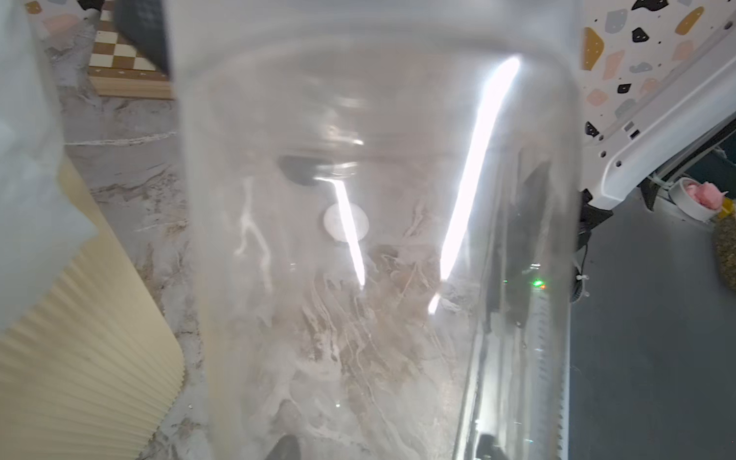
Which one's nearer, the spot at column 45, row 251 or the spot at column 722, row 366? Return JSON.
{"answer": "spot at column 45, row 251"}
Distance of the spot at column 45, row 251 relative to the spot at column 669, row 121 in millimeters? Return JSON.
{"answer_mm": 449}
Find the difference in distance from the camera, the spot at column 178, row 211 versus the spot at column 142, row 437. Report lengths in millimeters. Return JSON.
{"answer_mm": 154}
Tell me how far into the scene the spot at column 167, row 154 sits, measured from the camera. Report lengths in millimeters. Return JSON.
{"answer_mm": 478}
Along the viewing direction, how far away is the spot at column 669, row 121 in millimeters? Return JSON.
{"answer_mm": 302}
